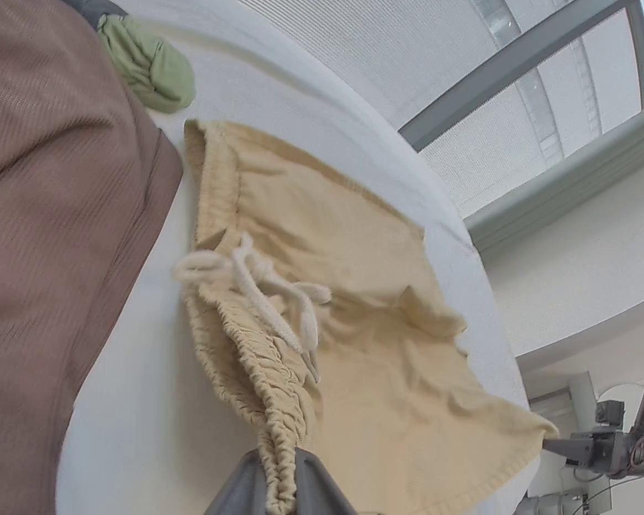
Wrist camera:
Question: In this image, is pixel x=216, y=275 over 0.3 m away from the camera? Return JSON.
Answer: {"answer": false}

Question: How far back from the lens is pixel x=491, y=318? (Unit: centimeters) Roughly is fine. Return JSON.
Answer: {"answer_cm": 86}

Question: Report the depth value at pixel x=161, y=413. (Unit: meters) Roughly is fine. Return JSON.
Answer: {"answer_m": 0.12}

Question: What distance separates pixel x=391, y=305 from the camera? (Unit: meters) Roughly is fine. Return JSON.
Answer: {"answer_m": 0.27}

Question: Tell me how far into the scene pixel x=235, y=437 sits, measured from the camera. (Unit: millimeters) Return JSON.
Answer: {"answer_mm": 138}

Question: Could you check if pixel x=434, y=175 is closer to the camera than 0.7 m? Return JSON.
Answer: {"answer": false}

